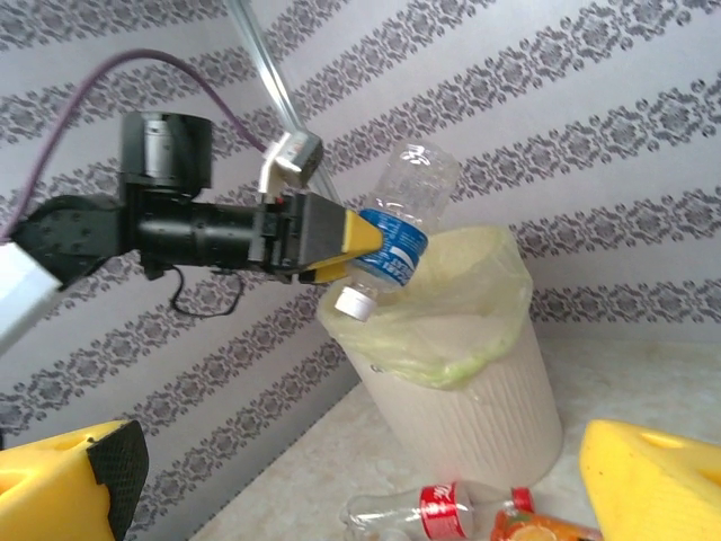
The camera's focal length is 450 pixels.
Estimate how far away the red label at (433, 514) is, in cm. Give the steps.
Real size: about 4.4 cm
Opposite edges: (421, 517), (457, 510)
Size in pixels = sqrt((457 - 421)^2 + (517 - 510)^2) = 37 px
Distance = focal length * real size / size in pixels = 450 * 4.4 / 37 = 53.5 cm
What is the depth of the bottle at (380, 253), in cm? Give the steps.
Real size: about 16.2 cm
Opposite edges: (348, 315), (436, 146)
Size in pixels = sqrt((436 - 348)^2 + (315 - 146)^2) = 191 px
Distance = focal length * real size / size in pixels = 450 * 16.2 / 191 = 38.2 cm
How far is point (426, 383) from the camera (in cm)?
49.3
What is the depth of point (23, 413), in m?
0.68
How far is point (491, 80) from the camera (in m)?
0.69
